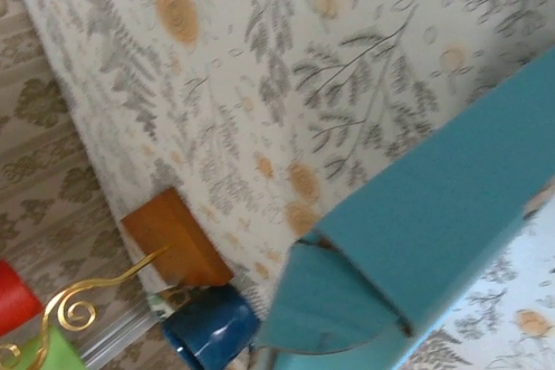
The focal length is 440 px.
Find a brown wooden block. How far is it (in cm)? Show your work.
Location: (162, 223)
Edge pixels: (146, 203), (202, 285)
Size in the image = √((202 − 146)² + (285 − 203)²) = 99 px
Real size ≈ 12.0 cm
Distance = focal length × real size / size in the image = 440 × 12.0 / 99 = 53.3 cm
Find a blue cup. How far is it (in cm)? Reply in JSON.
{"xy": [216, 325], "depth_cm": 48.3}
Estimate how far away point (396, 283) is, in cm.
9.0
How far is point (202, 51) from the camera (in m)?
0.294
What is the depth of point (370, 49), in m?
0.205
